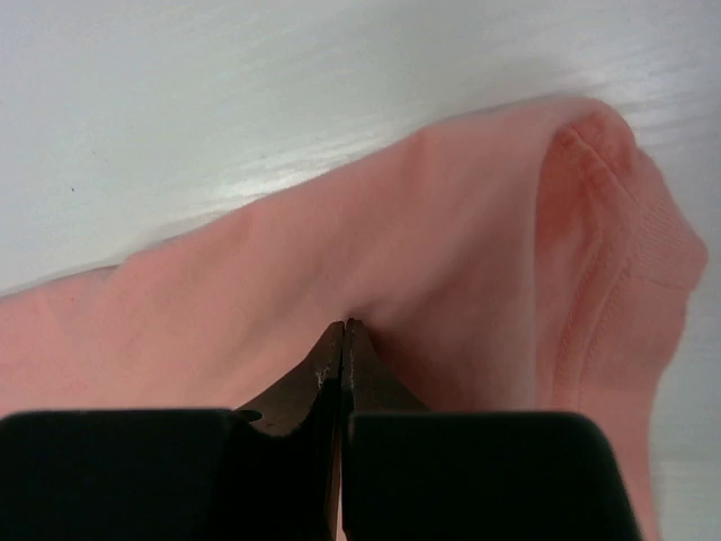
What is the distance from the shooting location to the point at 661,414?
0.441 ft

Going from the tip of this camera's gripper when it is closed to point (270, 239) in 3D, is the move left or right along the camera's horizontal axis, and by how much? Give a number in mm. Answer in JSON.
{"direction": "left", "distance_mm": 25}

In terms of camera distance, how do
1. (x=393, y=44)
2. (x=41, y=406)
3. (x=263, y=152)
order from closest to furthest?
(x=393, y=44) < (x=263, y=152) < (x=41, y=406)

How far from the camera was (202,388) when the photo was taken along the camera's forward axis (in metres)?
0.172

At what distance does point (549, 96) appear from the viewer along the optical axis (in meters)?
0.115

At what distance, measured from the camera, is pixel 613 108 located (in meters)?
0.112

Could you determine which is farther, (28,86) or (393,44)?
(28,86)

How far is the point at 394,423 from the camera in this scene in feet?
0.110

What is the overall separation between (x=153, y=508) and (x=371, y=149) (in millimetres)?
115

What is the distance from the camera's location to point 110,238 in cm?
16.8

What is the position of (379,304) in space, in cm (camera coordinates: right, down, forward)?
(0.5, 1.0, 13.8)

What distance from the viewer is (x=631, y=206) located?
11.4cm

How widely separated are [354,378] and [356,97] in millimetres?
79

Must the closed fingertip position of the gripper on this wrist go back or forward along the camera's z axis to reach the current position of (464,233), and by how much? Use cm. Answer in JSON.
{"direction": "back", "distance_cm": 2.5}

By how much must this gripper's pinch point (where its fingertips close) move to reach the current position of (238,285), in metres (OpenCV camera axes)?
(-0.038, -0.015, 0.004)

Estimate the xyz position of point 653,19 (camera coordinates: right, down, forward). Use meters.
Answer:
(0.069, -0.060, 0.104)

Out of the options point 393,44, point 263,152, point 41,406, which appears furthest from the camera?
point 41,406

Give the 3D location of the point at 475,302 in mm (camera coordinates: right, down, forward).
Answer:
(33, 8, 130)

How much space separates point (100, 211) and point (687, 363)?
20.2 centimetres

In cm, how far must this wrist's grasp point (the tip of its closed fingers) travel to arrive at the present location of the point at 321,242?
3.2

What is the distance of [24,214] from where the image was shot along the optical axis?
17.6 centimetres

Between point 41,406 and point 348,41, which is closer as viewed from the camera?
point 348,41

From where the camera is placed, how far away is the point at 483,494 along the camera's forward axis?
3.0 cm

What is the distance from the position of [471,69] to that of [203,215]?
98 mm

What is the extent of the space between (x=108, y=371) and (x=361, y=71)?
6.10 inches

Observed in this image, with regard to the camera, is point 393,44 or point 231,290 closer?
point 393,44

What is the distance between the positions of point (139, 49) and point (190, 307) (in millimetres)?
87
